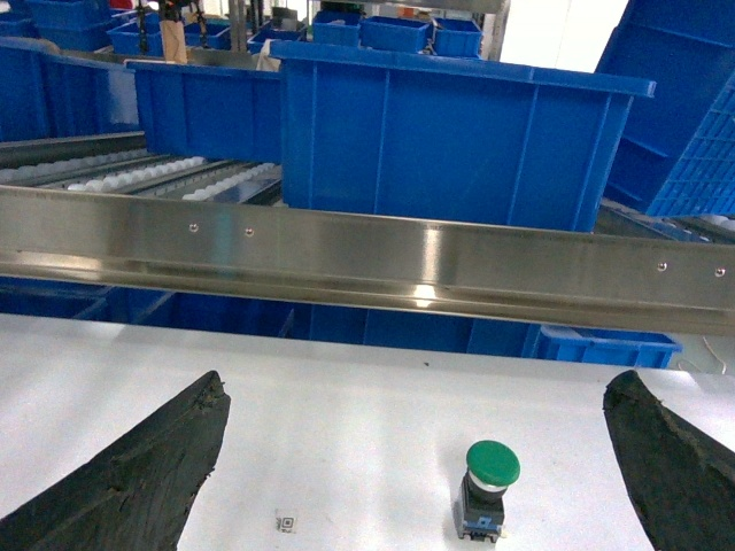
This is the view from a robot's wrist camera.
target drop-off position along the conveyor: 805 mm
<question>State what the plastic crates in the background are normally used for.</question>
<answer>holding or carrying items</answer>
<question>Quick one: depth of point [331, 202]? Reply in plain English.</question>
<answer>46.7 cm.</answer>
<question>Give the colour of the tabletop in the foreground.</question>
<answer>white</answer>
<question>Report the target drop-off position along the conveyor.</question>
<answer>805 mm</answer>
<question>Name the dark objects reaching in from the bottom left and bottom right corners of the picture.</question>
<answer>gripper fingers</answer>
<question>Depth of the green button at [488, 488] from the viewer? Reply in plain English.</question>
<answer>31.7 cm or so.</answer>
